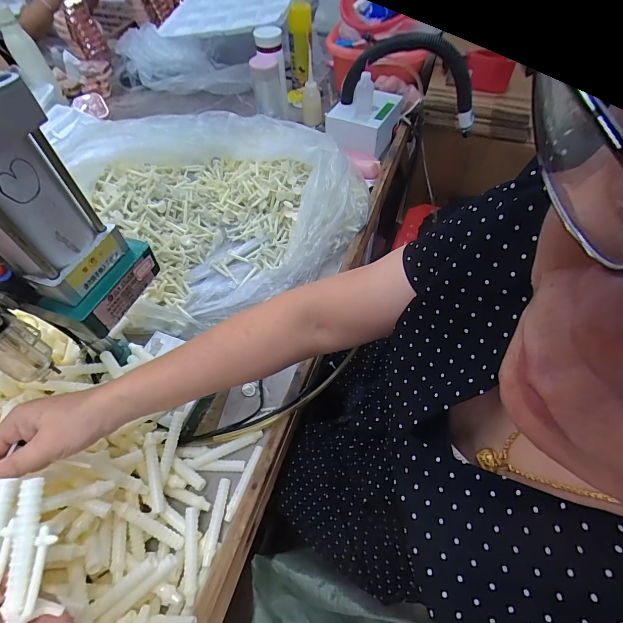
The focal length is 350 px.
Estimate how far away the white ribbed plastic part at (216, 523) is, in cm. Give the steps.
Edge pixels: (226, 478), (203, 568)
Actual size ≈ 11.4 cm
Size in pixels = √((226 - 203)² + (568 - 478)²) = 93 px
Depth = focal length × actual size / size in pixels = 350 × 11.4 / 93 = 42.9 cm
